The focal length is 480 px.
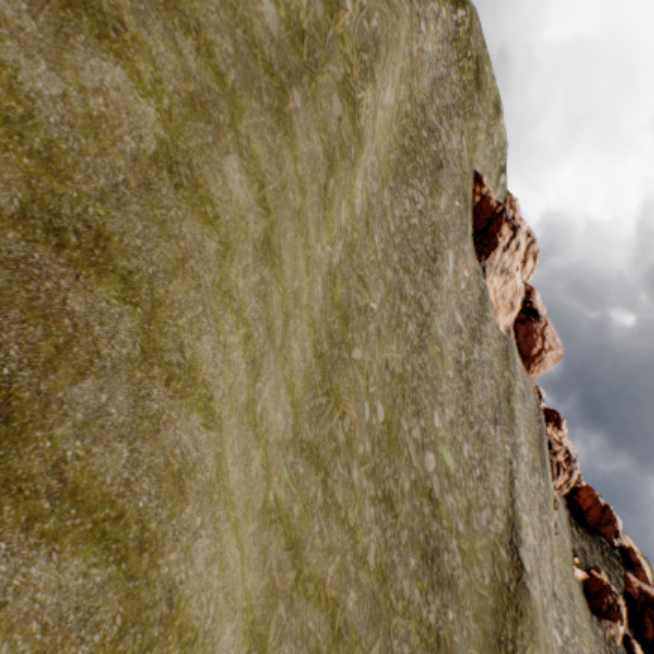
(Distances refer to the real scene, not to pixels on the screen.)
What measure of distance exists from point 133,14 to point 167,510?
35.2 ft

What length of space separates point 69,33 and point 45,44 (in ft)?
2.33

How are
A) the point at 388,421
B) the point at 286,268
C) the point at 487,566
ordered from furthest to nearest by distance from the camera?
the point at 487,566 → the point at 388,421 → the point at 286,268

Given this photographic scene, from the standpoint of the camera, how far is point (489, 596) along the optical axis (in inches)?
1081

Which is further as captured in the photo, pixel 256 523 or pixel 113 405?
pixel 256 523

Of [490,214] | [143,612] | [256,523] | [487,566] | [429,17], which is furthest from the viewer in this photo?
[490,214]

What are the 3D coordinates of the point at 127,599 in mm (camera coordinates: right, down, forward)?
(-3225, 4454, 7975)

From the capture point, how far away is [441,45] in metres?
49.9

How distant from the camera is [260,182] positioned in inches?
595

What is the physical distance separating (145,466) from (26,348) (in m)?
2.72

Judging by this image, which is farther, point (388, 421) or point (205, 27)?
point (388, 421)

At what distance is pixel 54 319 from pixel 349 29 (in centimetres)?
1981

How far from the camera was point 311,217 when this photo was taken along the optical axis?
19.1 meters

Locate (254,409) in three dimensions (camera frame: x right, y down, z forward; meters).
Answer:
(-1.97, 2.36, 13.70)

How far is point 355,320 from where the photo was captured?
937 inches

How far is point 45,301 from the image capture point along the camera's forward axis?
27.9 feet

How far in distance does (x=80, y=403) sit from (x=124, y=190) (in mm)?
4542

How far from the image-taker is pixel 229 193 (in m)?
13.2

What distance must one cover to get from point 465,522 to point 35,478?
2661 cm

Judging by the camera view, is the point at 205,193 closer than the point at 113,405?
No

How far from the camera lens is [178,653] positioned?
881 cm

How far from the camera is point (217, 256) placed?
1224 cm

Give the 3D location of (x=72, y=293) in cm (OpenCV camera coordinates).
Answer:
(-435, -54, 888)
